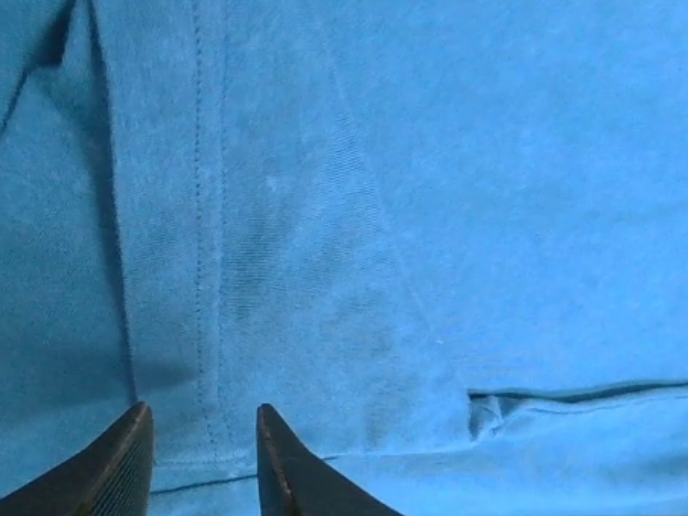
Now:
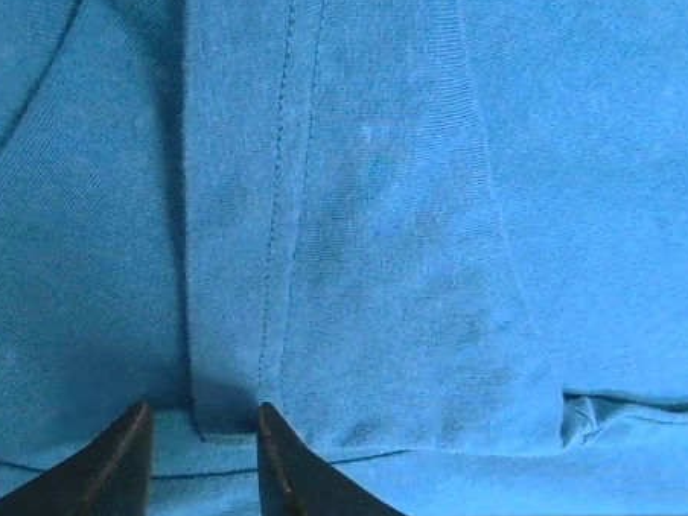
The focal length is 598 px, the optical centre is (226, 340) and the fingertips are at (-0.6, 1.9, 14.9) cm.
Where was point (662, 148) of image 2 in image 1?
[526, 179]
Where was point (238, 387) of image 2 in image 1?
[181, 411]
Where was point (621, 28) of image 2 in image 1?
[480, 84]
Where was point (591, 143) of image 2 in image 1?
[467, 179]
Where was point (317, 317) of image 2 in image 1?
[245, 343]
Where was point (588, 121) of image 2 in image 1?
[462, 160]
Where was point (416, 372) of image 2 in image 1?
[338, 385]
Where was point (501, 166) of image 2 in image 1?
[394, 202]
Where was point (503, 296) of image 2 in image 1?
[404, 313]
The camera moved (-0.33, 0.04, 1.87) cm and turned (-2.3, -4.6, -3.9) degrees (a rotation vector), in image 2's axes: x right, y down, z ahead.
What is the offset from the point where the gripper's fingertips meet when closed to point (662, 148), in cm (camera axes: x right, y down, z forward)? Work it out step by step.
In image 1: (526, 179)
Lens distortion: small
With the camera's turn undone = (526, 179) rotated by (2.3, 4.6, 3.9) degrees = (605, 169)
Parallax in x = 605 − 662 = -57 px
Pixels from centre = 605 − 226 = 379 px
Depth = (focal length × move right − pixels from centre × move ahead) ÷ parallax = (598 × (-0.33) − 379 × 1.87) ÷ (-57) = (-197.34 − 708.73) ÷ (-57) = -906.07 ÷ (-57) = 15.9 cm
Right of the camera ≈ 11.8 cm
Down from the camera ≈ -5.2 cm
From the fingertips = (right, down, depth) − fingertips = (11.8, -5.2, 15.9) − (-0.6, 1.9, 14.9) = (12.4, -7.1, 1.0) cm
Between the fingers? no
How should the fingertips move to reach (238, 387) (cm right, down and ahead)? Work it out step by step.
In image 1: (181, 411)
Lens distortion: small
With the camera's turn undone = (181, 411) rotated by (2.3, 4.6, 3.9) degrees = (225, 385)
Parallax in x = 225 − 238 = -13 px
Pixels from centre = 225 − 226 = -1 px
Depth = (focal length × move right − pixels from centre × move ahead) ÷ parallax = (598 × (-0.33) − (-1) × 1.87) ÷ (-13) = (-197.34 − (-1.87)) ÷ (-13) = -195.47 ÷ (-13) = 15.0 cm
Right of the camera = (x − centre x) × depth ÷ focal length = (238 − 226) × 15.0 ÷ 598 = 0.3 cm
Down from the camera = (y − centre y) × depth ÷ focal length = (387 − 340) × 15.0 ÷ 598 = 1.2 cm
From the fingertips = (right, down, depth) − fingertips = (0.3, 1.2, 15.0) − (-0.6, 1.9, 14.9) = (0.9, -0.7, 0.1) cm
Between the fingers? maybe
